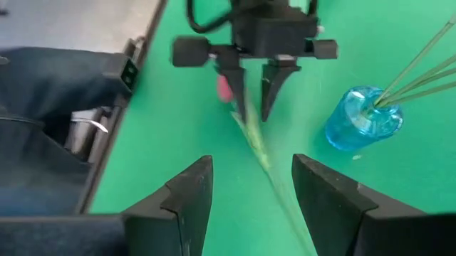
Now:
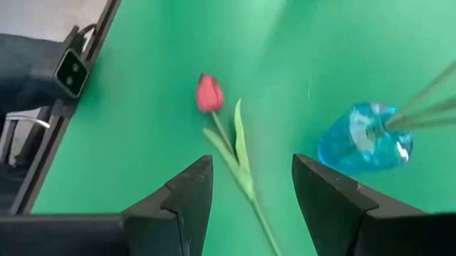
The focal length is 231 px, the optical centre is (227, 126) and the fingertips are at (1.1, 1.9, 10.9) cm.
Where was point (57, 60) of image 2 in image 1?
[121, 65]
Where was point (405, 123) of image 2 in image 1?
[389, 100]
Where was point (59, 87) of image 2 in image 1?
[121, 84]
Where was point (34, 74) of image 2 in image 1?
[105, 75]
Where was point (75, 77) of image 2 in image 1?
[130, 77]
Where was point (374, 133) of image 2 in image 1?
[366, 111]
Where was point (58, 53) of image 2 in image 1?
[121, 60]
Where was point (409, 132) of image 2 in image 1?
[395, 106]
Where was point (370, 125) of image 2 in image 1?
[363, 105]
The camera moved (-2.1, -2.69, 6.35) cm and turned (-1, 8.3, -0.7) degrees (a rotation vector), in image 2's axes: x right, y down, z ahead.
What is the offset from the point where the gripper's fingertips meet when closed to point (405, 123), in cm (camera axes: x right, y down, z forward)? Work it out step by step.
Match in image 1: (389, 100)
Lens distortion: small
Corrected for the turn = (389, 100) rotated by (1, -8.3, 0.7) degrees = (344, 100)
Parallax in x = 344 - 405 = -61 px
Pixels from centre = 344 - 227 = 117 px
Depth = (focal length * move right - pixels from centre * move ahead) / parallax = (231 * (-2.1) - 117 * 6.35) / (-61) = (-485.1 - 742.95) / (-61) = -1228.05 / (-61) = 20.1 cm
Right of the camera ~ 15.8 cm
Down from the camera ~ -0.3 cm
Offset = (right, down, depth) - fingertips = (15.8, -0.3, 20.1) - (1.1, 1.9, 10.9) = (14.7, -2.2, 9.2) cm
Between the fingers? no
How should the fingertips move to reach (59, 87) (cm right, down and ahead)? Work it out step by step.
Match in image 1: (121, 84)
Lens distortion: small, but there's too little parallax to triangulate reliably
Depth ~ 25.0 cm
Right of the camera ~ -18.4 cm
Down from the camera ~ -4.4 cm
Offset = (right, down, depth) - fingertips = (-18.4, -4.4, 25.0) - (1.1, 1.9, 10.9) = (-19.5, -6.3, 14.1) cm
Between the fingers? no
